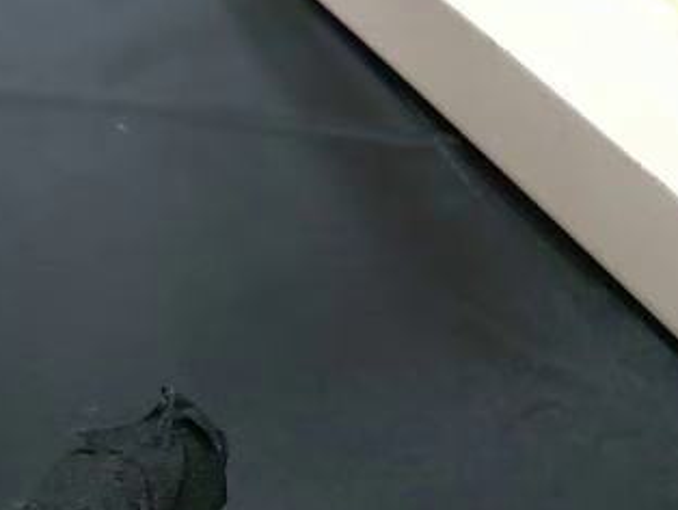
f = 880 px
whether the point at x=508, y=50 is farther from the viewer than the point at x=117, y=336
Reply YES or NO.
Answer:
YES
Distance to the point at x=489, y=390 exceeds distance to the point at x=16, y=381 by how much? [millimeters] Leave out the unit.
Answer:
42
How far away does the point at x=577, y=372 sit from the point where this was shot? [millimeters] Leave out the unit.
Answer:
252
